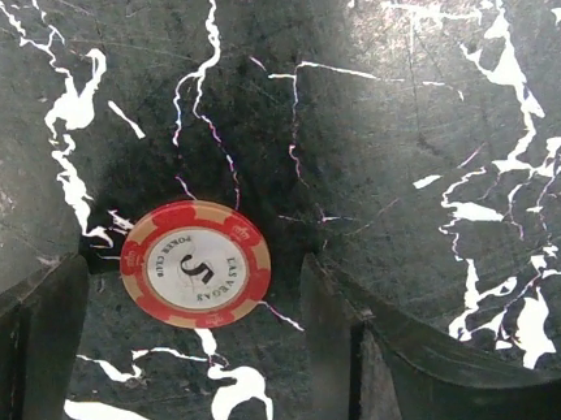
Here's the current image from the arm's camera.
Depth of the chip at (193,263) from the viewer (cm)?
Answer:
The chip at (193,263) sits about 14.6cm away.
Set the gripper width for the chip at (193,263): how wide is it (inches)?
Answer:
1.5in or so.
